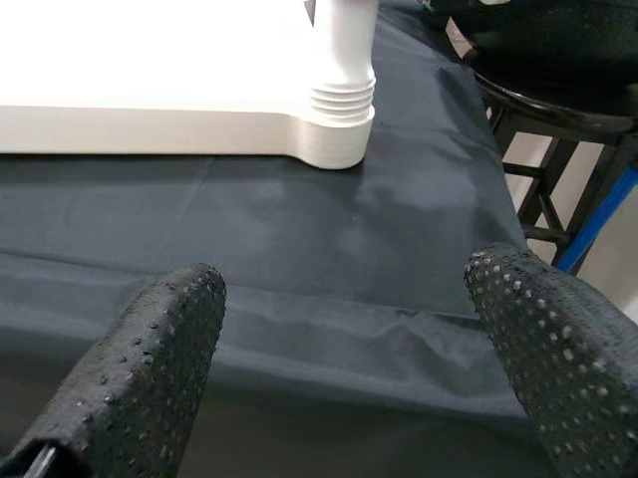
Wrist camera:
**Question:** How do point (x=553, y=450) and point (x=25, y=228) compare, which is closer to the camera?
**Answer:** Point (x=553, y=450).

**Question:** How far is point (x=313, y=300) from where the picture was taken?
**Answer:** Approximately 0.225 meters.

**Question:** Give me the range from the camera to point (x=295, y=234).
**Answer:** Approximately 0.257 meters.

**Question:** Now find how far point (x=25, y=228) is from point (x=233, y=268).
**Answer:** Approximately 0.133 meters.

